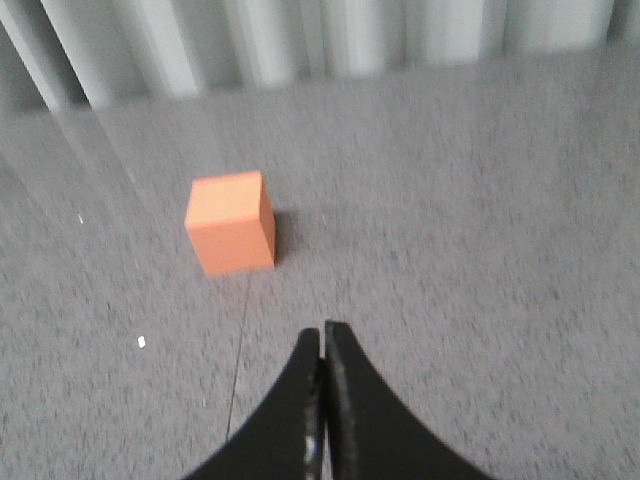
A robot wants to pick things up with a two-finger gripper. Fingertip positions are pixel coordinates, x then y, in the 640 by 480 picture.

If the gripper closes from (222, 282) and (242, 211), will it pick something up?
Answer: No

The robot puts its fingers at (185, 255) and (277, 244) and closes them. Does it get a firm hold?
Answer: Yes

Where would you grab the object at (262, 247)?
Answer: [[188, 253], [280, 208]]

